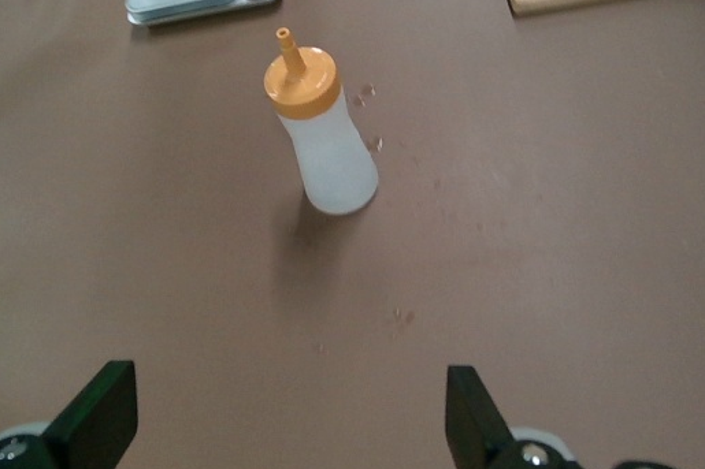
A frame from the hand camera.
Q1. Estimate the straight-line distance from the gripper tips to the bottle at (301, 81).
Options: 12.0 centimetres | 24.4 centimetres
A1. 24.4 centimetres

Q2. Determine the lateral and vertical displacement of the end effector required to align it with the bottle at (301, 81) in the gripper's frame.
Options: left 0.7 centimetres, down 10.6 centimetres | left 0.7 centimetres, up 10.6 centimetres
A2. left 0.7 centimetres, up 10.6 centimetres

